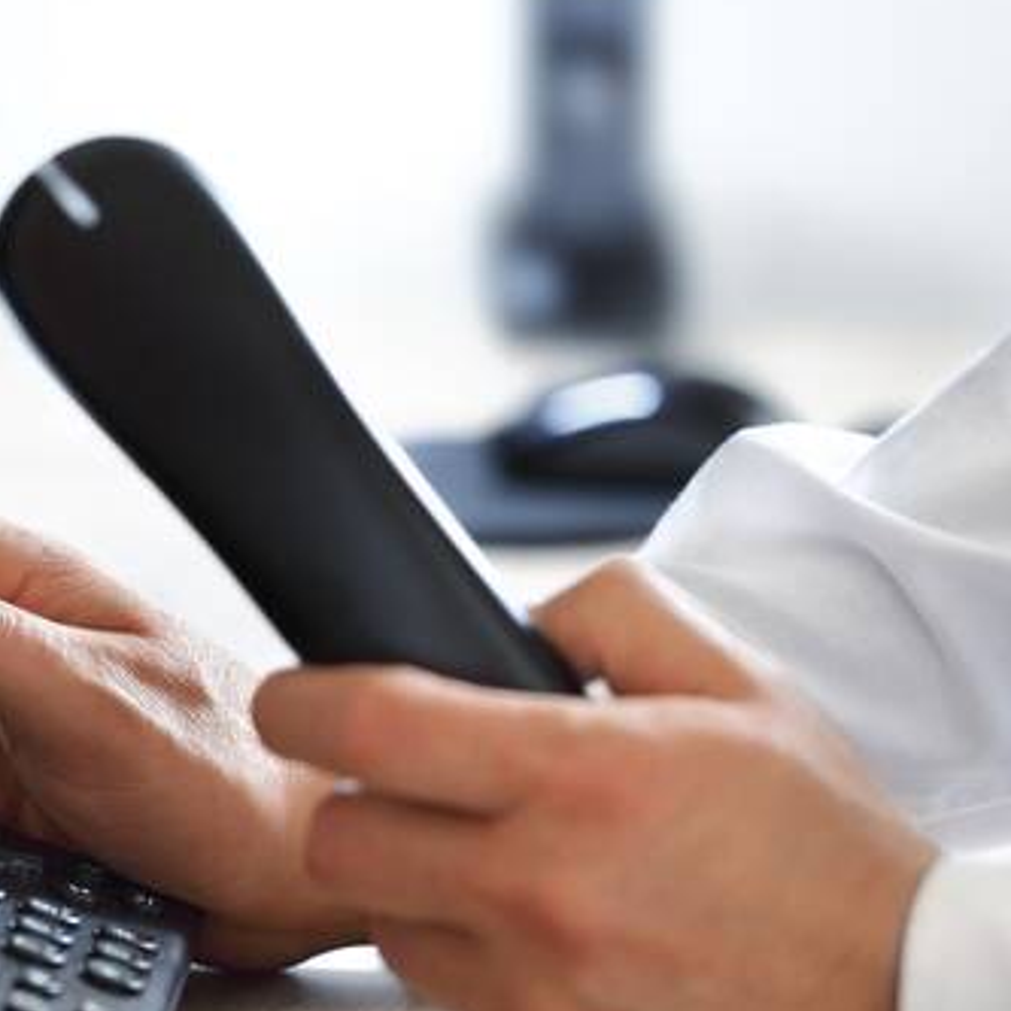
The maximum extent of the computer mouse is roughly 0.1 m.
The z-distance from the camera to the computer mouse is 1.6 m.
